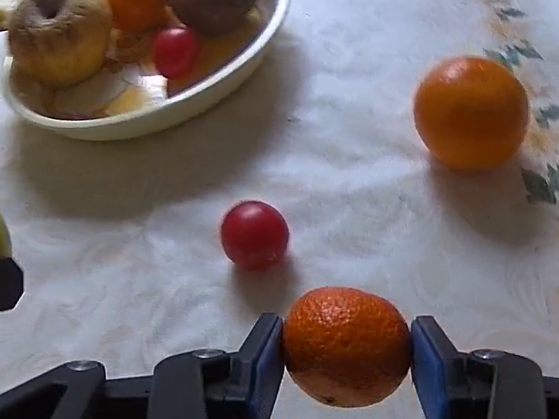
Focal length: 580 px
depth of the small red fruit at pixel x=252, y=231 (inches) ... 10
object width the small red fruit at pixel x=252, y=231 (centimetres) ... 3
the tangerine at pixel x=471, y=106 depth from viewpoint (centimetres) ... 25
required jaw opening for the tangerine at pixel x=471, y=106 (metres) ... 0.05
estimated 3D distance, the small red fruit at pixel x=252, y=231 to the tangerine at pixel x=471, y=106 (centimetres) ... 11
